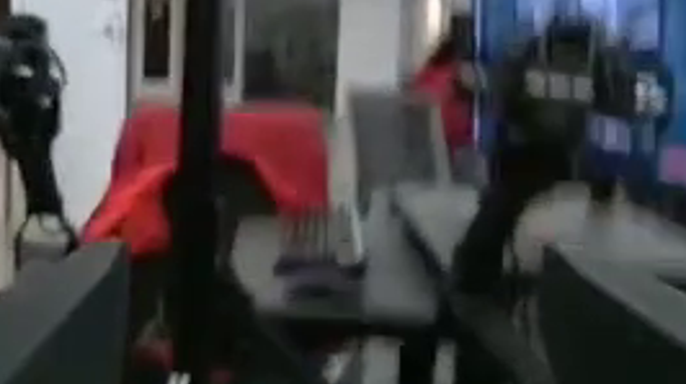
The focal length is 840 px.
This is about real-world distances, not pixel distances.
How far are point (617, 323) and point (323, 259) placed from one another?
131.6cm

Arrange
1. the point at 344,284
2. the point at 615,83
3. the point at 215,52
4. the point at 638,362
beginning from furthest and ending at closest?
the point at 344,284
the point at 215,52
the point at 615,83
the point at 638,362

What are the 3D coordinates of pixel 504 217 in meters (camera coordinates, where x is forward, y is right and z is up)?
(0.939, 0.172, -0.026)

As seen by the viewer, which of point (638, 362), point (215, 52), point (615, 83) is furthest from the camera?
point (215, 52)

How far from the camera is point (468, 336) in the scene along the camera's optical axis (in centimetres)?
99.7

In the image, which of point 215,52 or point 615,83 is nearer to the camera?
point 615,83

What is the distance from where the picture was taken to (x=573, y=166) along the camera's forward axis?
0.815 metres

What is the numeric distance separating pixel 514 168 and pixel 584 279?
778 mm

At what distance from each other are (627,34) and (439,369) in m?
0.572

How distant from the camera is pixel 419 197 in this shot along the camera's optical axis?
1.740m

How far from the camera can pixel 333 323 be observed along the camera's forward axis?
1.251 meters

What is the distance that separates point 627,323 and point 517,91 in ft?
2.219

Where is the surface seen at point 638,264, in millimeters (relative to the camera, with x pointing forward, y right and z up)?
(1303, 434, -104)

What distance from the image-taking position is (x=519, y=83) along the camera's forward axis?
0.743m

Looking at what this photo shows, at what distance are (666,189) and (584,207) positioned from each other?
1.447ft

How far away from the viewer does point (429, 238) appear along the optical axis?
4.625 ft

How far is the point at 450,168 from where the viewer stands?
285.9 cm

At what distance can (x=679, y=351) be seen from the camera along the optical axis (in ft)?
0.263

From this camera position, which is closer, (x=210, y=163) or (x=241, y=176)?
(x=210, y=163)

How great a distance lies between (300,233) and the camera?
154.7 cm

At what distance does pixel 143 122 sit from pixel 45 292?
1811 millimetres

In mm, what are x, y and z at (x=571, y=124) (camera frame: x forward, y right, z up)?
(754, 197, 60)

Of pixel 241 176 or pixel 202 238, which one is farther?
pixel 241 176
